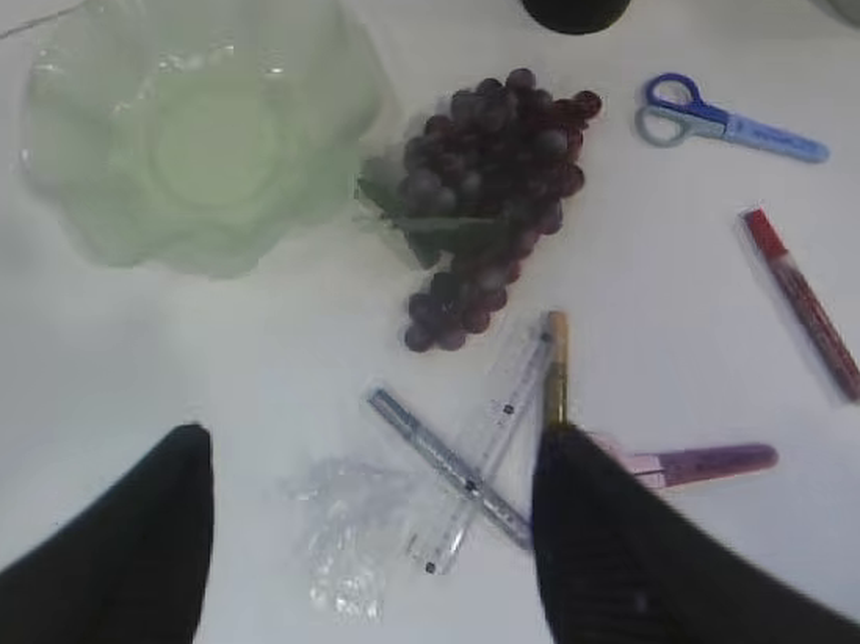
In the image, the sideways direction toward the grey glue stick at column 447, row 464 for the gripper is right.
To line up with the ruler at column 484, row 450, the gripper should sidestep right.
